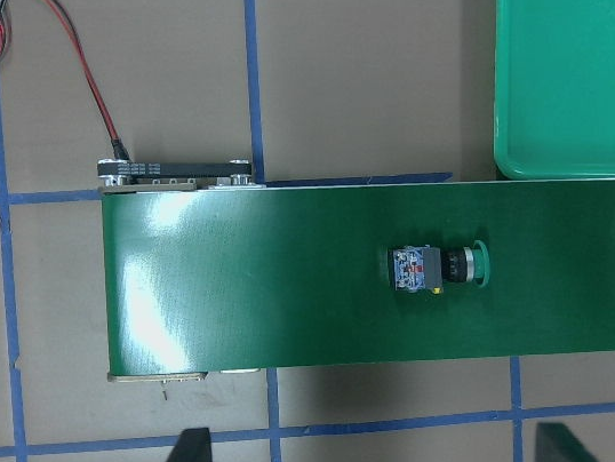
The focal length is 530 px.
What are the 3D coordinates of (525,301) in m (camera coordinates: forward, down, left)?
(0.440, 0.059, -0.184)

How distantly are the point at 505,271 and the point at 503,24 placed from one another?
235 millimetres

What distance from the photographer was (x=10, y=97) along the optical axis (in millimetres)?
508

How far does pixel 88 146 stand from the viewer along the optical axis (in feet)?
1.672

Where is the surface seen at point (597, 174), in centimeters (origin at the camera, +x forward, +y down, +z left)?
(49.8, -5.4, -27.7)

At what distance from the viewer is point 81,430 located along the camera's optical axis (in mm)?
512

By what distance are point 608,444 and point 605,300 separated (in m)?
0.181

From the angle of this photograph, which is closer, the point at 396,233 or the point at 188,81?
the point at 396,233

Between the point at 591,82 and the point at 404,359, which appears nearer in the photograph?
the point at 404,359

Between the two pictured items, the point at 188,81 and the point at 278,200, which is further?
the point at 188,81

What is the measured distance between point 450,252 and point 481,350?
0.292ft

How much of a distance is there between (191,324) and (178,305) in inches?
0.72

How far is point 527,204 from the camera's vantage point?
43.9cm

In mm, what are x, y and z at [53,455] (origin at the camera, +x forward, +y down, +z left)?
(511, 216, 244)

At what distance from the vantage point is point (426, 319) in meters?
0.438

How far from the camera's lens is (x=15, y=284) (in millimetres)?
510

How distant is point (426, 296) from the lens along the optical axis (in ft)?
1.436

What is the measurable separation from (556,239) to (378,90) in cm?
21.3

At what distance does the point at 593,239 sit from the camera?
441 millimetres

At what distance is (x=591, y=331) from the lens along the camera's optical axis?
17.38 inches
